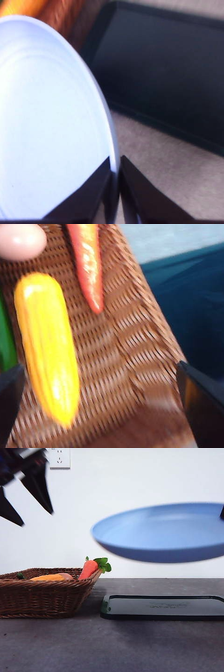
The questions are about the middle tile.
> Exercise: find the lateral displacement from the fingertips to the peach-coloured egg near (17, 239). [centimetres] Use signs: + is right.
-8.7
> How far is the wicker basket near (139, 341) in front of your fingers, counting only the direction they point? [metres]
0.147
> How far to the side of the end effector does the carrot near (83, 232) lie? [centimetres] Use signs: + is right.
-2.0
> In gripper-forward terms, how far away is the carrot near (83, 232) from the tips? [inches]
7.5
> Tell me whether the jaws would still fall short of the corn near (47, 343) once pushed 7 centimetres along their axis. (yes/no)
yes
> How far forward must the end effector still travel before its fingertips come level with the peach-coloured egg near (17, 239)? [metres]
0.180
